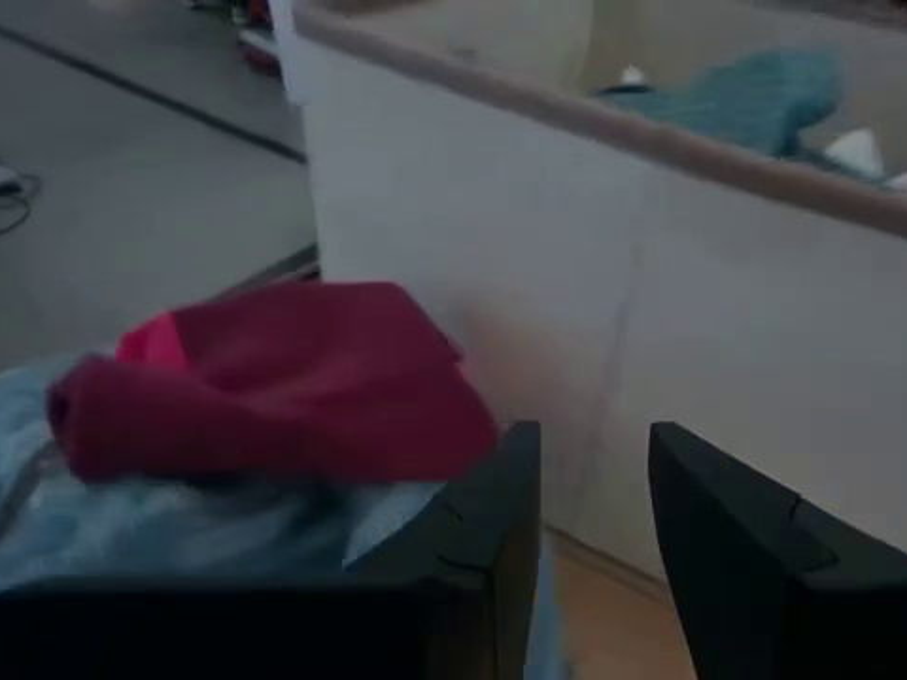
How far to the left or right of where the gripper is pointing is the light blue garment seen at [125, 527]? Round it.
0.12m left
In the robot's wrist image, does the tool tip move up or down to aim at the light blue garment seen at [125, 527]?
Down
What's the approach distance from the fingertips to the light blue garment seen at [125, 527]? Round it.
0.04m
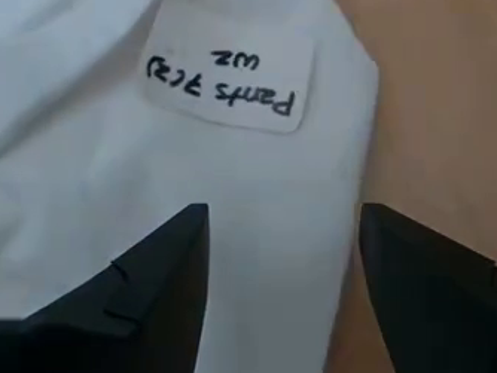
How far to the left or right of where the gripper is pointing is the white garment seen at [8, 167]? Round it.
0.08m left
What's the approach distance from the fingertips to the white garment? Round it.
0.04m
